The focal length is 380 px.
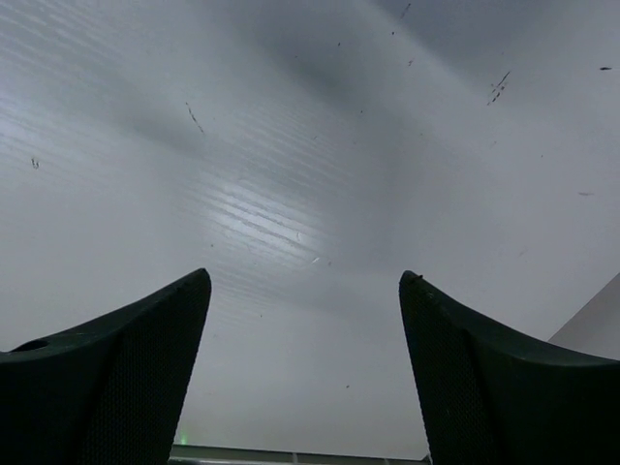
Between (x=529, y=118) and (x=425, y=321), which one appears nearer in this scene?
(x=425, y=321)

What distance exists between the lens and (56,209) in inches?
6.96

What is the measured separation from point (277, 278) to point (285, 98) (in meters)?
0.107

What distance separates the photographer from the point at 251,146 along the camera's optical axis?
0.185m

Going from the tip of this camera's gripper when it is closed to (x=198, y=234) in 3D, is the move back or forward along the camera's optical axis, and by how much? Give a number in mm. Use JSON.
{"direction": "forward", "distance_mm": 54}

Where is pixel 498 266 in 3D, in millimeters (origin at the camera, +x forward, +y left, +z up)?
(281, -133, -28)

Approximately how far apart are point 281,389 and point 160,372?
0.207m

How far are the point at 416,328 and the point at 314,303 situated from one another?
5.28 inches

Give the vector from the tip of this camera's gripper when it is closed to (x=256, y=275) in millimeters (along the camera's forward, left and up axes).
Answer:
(78, 31, -8)

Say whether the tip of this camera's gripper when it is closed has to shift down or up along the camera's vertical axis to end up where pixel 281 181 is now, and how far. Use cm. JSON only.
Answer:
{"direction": "up", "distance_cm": 4.4}

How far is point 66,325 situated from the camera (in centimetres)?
21.2

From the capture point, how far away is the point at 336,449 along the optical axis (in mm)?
364

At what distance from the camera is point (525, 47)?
0.637 ft

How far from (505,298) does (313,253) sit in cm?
17.5

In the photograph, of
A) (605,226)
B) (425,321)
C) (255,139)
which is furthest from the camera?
(605,226)

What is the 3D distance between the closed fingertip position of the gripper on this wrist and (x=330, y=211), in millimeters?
75

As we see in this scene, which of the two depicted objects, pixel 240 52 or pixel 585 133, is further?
pixel 585 133

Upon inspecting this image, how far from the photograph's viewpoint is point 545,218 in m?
0.267

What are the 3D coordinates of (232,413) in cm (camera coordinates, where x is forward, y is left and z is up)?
(29.2, 6.6, -14.2)

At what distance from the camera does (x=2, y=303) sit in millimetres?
195

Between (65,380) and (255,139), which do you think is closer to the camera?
(65,380)

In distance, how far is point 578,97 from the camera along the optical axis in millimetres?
219

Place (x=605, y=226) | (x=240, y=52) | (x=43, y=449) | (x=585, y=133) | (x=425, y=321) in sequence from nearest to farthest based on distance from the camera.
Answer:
(x=43, y=449) < (x=425, y=321) < (x=240, y=52) < (x=585, y=133) < (x=605, y=226)

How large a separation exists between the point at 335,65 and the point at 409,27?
38mm

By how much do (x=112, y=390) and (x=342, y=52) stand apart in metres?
0.157

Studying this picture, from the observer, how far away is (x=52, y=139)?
0.528 ft

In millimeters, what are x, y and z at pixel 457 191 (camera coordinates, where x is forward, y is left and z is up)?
(233, -85, 24)
